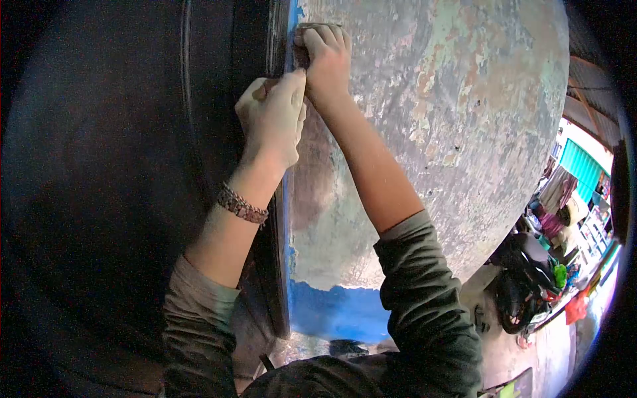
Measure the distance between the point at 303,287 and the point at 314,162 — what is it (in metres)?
0.511

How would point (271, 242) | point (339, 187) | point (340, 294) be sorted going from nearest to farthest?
point (339, 187), point (271, 242), point (340, 294)

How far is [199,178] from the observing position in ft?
0.648

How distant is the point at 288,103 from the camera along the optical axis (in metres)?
0.182

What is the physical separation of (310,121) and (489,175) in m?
0.378

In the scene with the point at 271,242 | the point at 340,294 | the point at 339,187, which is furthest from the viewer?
the point at 340,294

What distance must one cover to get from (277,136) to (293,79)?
0.068 metres

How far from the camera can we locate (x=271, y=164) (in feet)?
0.604

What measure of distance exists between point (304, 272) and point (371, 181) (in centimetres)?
48.1

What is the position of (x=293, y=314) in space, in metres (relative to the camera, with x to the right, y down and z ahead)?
(-0.109, 0.645, 0.938)

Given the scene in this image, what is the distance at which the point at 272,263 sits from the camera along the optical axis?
20.31 inches

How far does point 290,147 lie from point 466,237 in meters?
0.480

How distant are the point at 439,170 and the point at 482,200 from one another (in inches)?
5.59

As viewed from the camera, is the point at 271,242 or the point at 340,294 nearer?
the point at 271,242

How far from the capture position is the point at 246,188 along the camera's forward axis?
0.176 meters

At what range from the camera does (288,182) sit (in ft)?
1.417

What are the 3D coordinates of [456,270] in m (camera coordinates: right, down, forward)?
(0.423, 0.232, 0.467)

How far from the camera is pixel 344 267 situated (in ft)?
1.851

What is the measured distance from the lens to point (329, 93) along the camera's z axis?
0.233 metres

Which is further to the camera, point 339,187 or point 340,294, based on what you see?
point 340,294

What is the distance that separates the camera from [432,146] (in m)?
0.313

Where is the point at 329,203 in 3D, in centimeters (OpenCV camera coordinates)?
(3.2, 2.3, 44.2)
